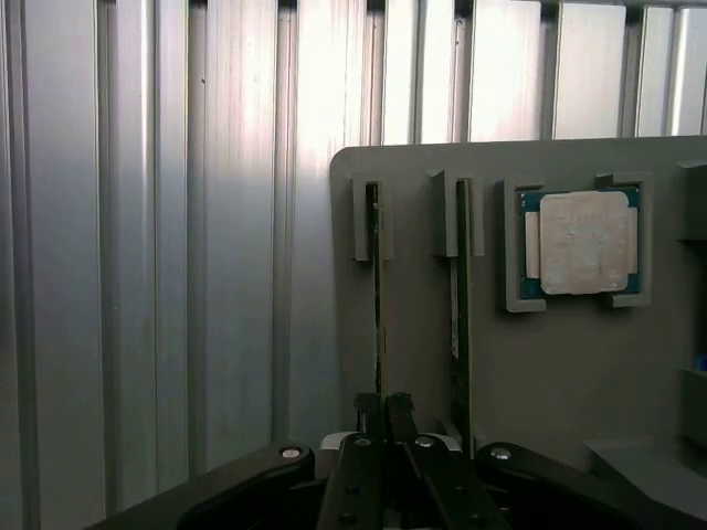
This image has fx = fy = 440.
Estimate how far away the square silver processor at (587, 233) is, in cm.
18.5
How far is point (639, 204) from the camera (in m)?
0.185
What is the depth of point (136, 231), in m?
0.199
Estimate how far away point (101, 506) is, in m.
0.207
